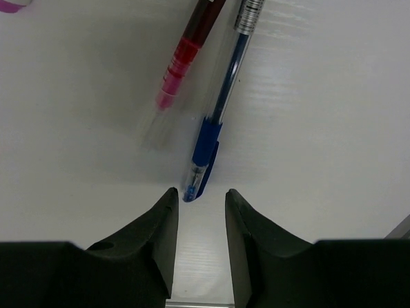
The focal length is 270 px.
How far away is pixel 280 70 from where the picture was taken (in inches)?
4.99

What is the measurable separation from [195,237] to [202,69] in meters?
0.147

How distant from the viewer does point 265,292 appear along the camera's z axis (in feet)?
0.200

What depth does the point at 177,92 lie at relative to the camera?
12.9 centimetres

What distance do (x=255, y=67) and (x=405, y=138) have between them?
10.2 centimetres

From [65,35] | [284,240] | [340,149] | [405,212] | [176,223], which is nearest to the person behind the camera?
[284,240]

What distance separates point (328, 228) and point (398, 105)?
4.50 inches

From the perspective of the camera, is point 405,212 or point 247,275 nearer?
point 247,275

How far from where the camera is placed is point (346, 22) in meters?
0.112

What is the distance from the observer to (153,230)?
88mm

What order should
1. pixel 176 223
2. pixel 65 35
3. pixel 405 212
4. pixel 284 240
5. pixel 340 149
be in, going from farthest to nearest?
1. pixel 405 212
2. pixel 340 149
3. pixel 176 223
4. pixel 65 35
5. pixel 284 240

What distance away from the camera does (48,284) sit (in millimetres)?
33

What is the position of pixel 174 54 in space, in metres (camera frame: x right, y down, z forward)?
(-0.013, -0.042, 0.116)

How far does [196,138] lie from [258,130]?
3.5 cm

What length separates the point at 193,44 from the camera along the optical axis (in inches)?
4.38

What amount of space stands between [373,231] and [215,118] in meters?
0.178

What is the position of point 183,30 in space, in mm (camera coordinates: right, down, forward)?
(-9, -52, 115)

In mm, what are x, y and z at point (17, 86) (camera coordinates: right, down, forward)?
(-91, -33, 131)

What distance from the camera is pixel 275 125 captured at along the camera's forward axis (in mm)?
148

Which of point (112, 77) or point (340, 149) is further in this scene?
point (340, 149)

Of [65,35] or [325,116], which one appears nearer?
[65,35]

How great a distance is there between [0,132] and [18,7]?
77 mm

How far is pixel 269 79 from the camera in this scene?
0.130 metres
